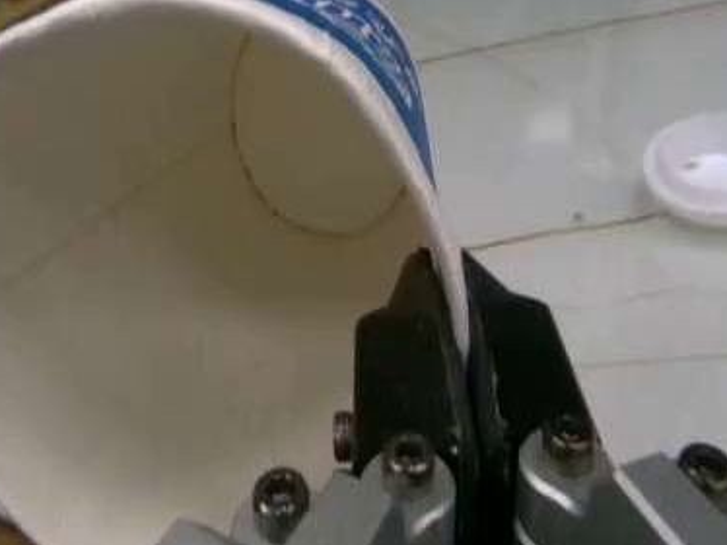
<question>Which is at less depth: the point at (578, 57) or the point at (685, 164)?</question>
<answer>the point at (685, 164)</answer>
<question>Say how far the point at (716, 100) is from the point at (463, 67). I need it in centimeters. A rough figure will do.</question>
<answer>23 cm</answer>
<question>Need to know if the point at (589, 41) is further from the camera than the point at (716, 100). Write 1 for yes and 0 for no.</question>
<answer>1</answer>
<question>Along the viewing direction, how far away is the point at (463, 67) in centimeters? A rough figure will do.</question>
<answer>62 cm</answer>
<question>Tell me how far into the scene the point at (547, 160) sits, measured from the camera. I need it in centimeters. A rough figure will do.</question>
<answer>47 cm</answer>
